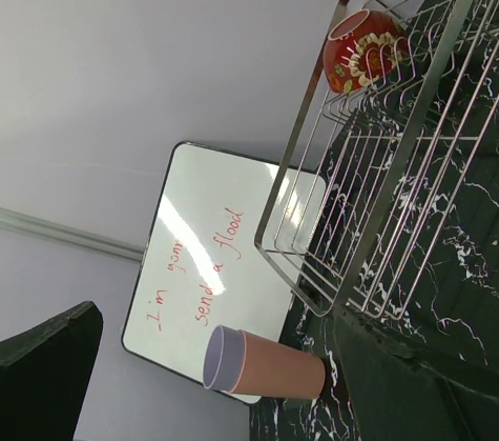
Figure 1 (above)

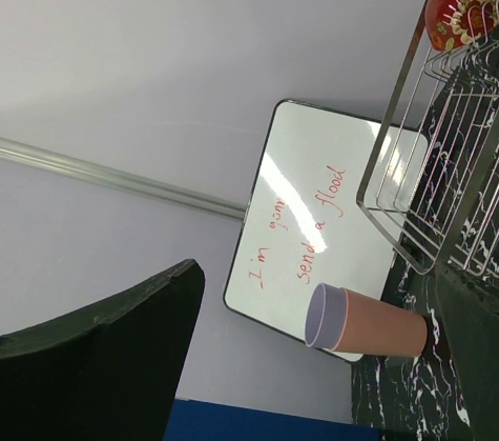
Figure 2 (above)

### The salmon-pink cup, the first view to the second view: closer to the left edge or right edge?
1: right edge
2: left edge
1

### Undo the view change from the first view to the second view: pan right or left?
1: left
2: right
2

